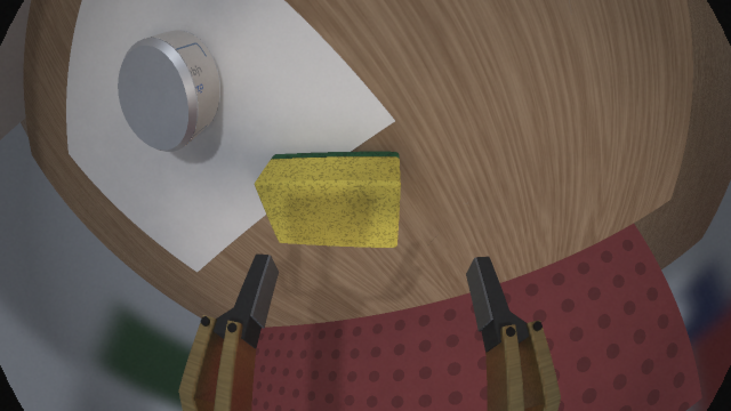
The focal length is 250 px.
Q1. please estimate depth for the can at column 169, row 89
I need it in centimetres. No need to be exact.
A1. 10 centimetres

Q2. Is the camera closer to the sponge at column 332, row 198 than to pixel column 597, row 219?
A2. Yes

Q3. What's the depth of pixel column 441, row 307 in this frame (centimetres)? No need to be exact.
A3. 44 centimetres

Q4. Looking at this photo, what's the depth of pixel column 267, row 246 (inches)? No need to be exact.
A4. 10 inches

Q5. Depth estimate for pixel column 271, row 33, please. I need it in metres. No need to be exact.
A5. 0.11 metres

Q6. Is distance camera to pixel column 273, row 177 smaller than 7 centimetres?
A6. No

